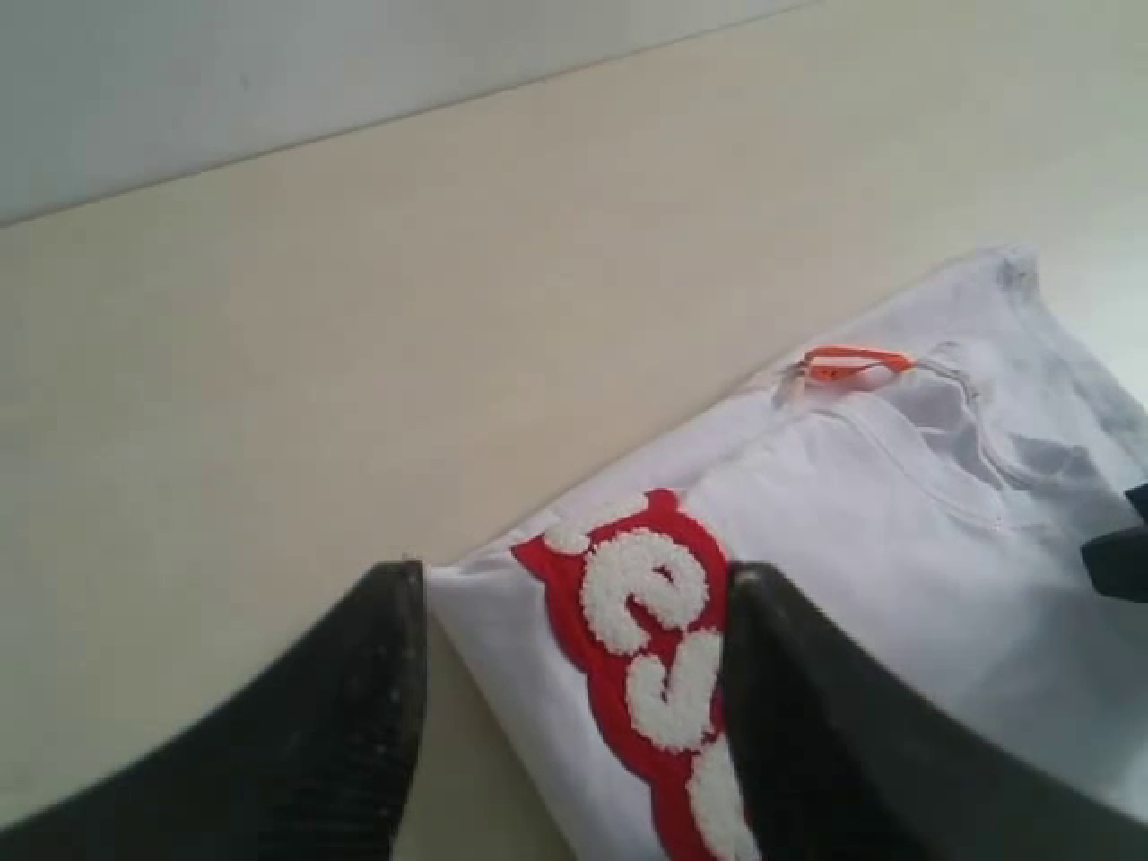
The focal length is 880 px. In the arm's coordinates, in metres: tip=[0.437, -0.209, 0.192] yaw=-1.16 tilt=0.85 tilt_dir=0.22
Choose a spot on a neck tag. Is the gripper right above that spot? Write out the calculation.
Neck tag: at (856, 365)
Spot straight below the gripper: (439, 758)
Error right in the picture ≈ 0.180 m
Error up in the picture ≈ 0.173 m
Picture right, in the arm's axes = (cos(yaw), sin(yaw)) = (cos(-1.16), sin(-1.16)) = (0.399, -0.917)
Picture up, in the arm's axes = (-sin(yaw), cos(yaw)) = (0.917, 0.399)
Move = error right × picture right + error up × picture up = 0.180 × (0.399, -0.917) + 0.173 × (0.917, 0.399) = (0.230, -0.096) m
New position = tip + move = (0.437, -0.209) + (0.230, -0.096) = (0.667, -0.305) m
Distance to move = √(0.230² + (-0.096)²) = 0.249 m
Lined up (within 0.02 m)? 0.249 ≥ 0.02, so no
